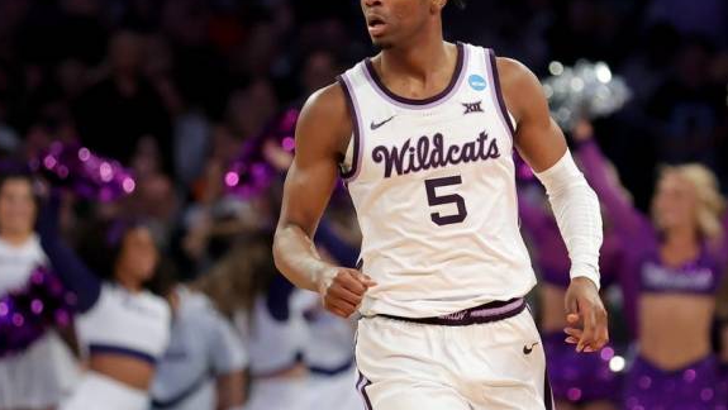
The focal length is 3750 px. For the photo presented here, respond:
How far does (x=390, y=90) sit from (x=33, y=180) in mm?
9028

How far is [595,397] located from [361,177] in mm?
8403

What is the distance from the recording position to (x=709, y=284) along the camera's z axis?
17.2 meters

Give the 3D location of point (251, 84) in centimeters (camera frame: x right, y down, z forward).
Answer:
(-71, -76, 2363)

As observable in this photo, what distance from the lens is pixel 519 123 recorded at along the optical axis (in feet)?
34.1

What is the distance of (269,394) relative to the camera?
1882 centimetres

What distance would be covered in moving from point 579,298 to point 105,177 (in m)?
7.79

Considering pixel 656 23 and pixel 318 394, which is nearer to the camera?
pixel 318 394

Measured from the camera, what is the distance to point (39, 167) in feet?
56.2

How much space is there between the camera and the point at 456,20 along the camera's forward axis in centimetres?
2240

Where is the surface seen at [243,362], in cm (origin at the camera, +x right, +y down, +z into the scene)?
(-63, 83, 1974)

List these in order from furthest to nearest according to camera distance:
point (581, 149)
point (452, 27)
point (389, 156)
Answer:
point (452, 27) > point (581, 149) > point (389, 156)

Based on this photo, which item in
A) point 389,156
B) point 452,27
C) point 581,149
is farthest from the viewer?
point 452,27

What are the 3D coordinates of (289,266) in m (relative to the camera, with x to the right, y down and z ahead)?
(-0.20, 0.16, 9.89)

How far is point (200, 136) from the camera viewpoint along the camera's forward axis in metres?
23.7

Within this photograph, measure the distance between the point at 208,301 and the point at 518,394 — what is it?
9327mm

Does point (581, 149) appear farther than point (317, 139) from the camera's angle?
Yes

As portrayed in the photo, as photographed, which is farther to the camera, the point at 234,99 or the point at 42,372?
the point at 234,99

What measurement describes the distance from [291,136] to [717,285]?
209cm

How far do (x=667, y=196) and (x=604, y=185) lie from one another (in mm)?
305

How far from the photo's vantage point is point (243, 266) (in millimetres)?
18757

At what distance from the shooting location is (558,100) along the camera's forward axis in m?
17.8

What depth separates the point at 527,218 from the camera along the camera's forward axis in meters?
18.3
